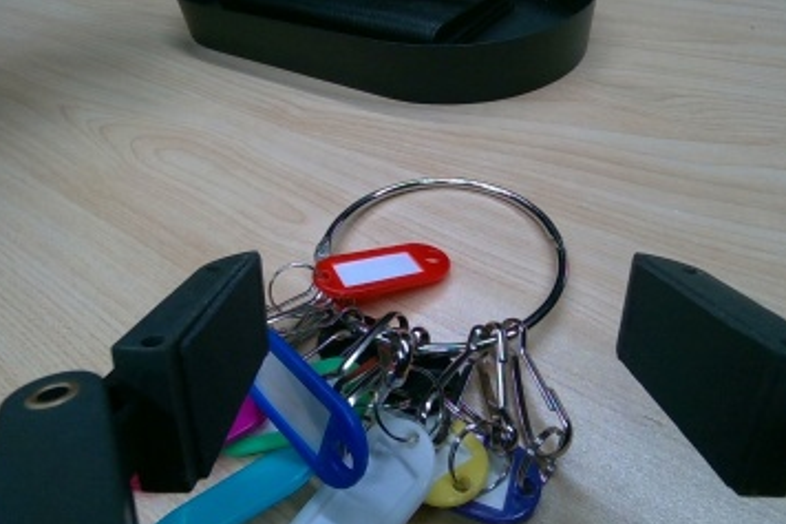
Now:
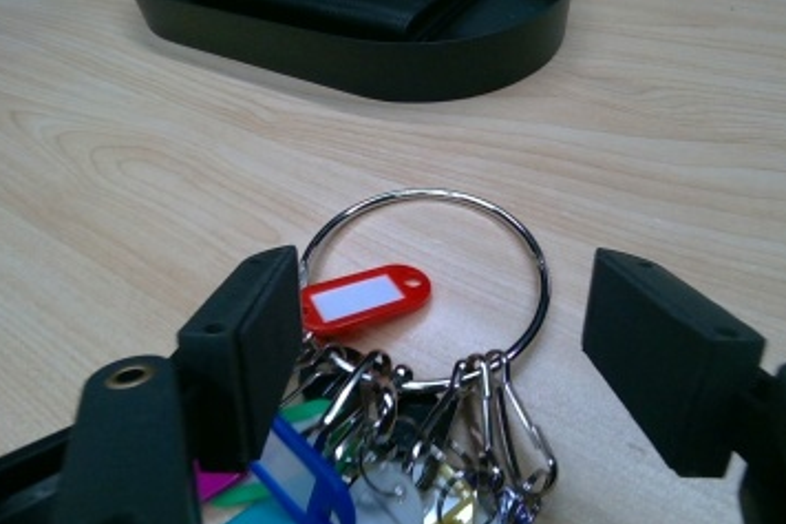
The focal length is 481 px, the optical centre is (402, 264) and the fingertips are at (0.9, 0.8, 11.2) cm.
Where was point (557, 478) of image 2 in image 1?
[571, 441]
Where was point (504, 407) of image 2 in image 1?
[518, 371]
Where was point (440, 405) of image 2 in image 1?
[454, 366]
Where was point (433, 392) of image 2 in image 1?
[448, 356]
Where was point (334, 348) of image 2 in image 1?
[352, 312]
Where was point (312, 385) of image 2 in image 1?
[328, 347]
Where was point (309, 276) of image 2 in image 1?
[332, 248]
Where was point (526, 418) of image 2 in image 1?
[540, 382]
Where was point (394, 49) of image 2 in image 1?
[424, 51]
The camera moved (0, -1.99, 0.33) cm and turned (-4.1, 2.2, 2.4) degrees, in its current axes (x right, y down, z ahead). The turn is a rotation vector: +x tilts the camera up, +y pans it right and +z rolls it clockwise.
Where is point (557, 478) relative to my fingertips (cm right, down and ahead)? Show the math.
In image 1: (571, 441)
Lens distortion: small
With the camera's turn undone = (571, 441) rotated by (4.1, -2.2, -2.4) degrees = (553, 394)
Disparity in y = 394 - 478 = -84 px
Pixels from centre = 394 - 264 = 130 px
Depth = (focal length · move down - pixels from centre · move ahead) / disparity = (481 · (-1.99) - 130 · 0.33) / (-84) = (-957.19 - 42.9) / (-84) = -1000.09 / (-84) = 11.9 cm
Right of the camera = (x - centre x) · depth / focal length = (557 - 402) · 11.9 / 481 = 3.8 cm
Down from the camera = (y - centre y) · depth / focal length = (478 - 264) · 11.9 / 481 = 5.3 cm
Offset = (right, down, depth) - fingertips = (3.8, 5.3, 11.9) - (0.9, 0.8, 11.2) = (2.9, 4.5, 0.7) cm
If I closed now, would that point be between the fingertips? no
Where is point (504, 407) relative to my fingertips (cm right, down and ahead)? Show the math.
In image 1: (518, 371)
Lens distortion: small
With the camera's turn undone = (518, 371) rotated by (4.1, -2.2, -2.4) degrees = (501, 330)
Disparity in y = 330 - 407 = -77 px
Pixels from centre = 330 - 264 = 66 px
Depth = (focal length · move down - pixels from centre · move ahead) / disparity = (481 · (-1.99) - 66 · 0.33) / (-77) = (-957.19 - 21.78) / (-77) = -978.97 / (-77) = 12.7 cm
Right of the camera = (x - centre x) · depth / focal length = (504 - 402) · 12.7 / 481 = 2.7 cm
Down from the camera = (y - centre y) · depth / focal length = (407 - 264) · 12.7 / 481 = 3.8 cm
Offset = (right, down, depth) - fingertips = (2.7, 3.8, 12.7) - (0.9, 0.8, 11.2) = (1.8, 3.0, 1.5) cm
If I closed now, would that point be between the fingertips? no
